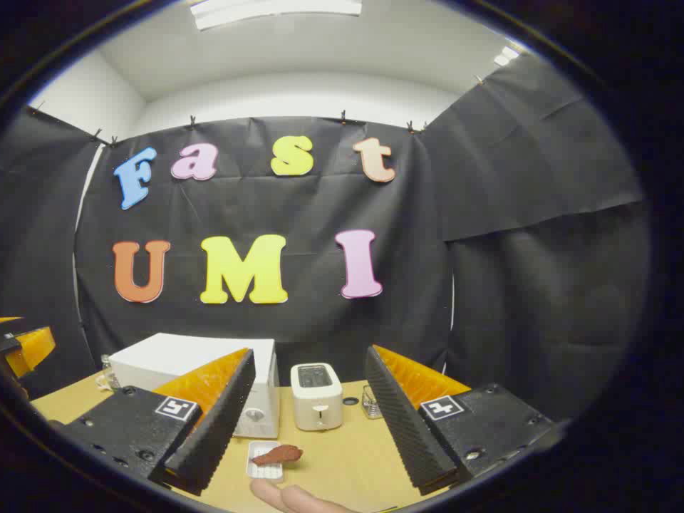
Query: The spot at (315, 291) — depth? Answer in a sentence.
Result: That's 0.884 metres.
Query: Along the viewing direction, how far away is the spot at (417, 322)? Tell me briefly.
Result: 0.942 metres or so.
Query: I want to know how far the spot at (331, 102) is from the camera. Tell me briefly.
Result: Roughly 1.072 metres.
Query: Quick one: depth of the spot at (258, 330)? Tell me briefly.
Result: Looks like 0.814 metres.
Query: Judging from the image, how far is the spot at (315, 291) from the spot at (263, 279)? Answer in a sentence.
Result: I'd say 0.210 metres.
Query: Distance of the spot at (114, 221) from the lens? Tell me briefly.
Result: Close to 0.621 metres.
Query: What's the length of the vector from the spot at (331, 102) to the spot at (258, 330)? Tell me briefly.
Result: roughly 1.432 metres
Query: From where this photo was taken, how far away is the spot at (271, 318)? Tell me briefly.
Result: Somewhere near 0.834 metres.
